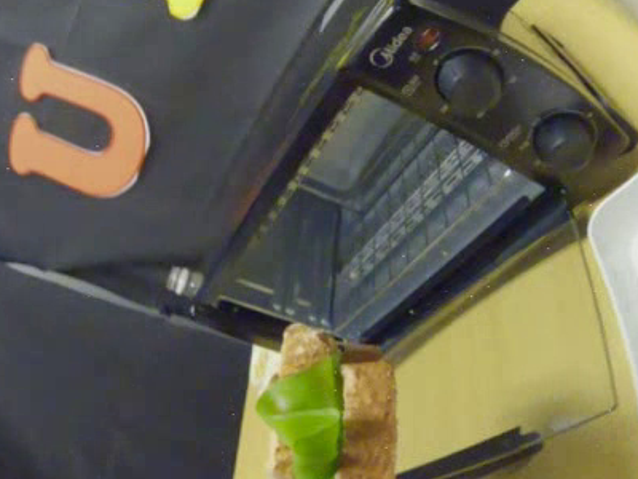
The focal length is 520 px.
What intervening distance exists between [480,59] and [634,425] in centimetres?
23.2

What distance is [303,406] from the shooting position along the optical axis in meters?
0.114

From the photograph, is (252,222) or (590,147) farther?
(252,222)

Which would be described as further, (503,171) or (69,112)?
(69,112)

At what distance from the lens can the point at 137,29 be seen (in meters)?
0.723

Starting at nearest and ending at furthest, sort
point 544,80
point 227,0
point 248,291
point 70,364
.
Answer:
point 544,80 < point 248,291 < point 227,0 < point 70,364

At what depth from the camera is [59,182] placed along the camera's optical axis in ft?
3.075

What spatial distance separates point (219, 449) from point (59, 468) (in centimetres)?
42.6

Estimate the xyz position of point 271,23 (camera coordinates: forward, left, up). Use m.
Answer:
(0.705, 0.068, 0.369)

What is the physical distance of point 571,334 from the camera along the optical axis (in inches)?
11.40

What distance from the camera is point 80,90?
802 millimetres

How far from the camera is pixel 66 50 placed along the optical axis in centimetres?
74.5

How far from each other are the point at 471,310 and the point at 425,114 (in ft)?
0.641

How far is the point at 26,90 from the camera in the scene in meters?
0.795

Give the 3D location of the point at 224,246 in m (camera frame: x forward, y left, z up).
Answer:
(0.400, 0.075, -0.006)

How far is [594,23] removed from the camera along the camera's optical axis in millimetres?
401

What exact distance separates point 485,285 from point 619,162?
15.0cm

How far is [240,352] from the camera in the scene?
1.216m

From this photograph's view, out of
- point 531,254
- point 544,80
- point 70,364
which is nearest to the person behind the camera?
point 544,80

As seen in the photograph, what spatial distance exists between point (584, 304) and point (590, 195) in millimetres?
88

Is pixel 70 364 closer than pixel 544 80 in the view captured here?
No

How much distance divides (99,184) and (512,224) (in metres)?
0.833

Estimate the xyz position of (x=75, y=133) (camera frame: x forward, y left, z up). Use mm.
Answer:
(865, 449, 234)
